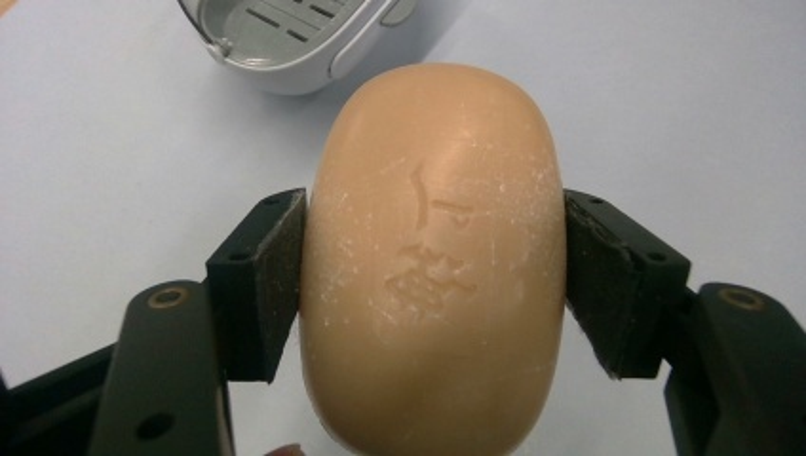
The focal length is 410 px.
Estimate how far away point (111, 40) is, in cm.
23.3
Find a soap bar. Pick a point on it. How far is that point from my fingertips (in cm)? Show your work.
Where the fingertips would meet: at (421, 210), depth ≈ 10.8 cm
Soap bar: at (432, 291), depth ≈ 7.6 cm
Ahead = object depth - fingertip depth = 7.6 - 10.8 = -3.2 cm
Right of the fingertips ≈ 0.1 cm
Down from the fingertips ≈ 1.6 cm
Straight-line distance = √(ahead² + right² + down²) = √((-3.2)² + 0.1² + 1.6²) = 3.6 cm
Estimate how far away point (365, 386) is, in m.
0.077
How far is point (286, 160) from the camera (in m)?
0.216
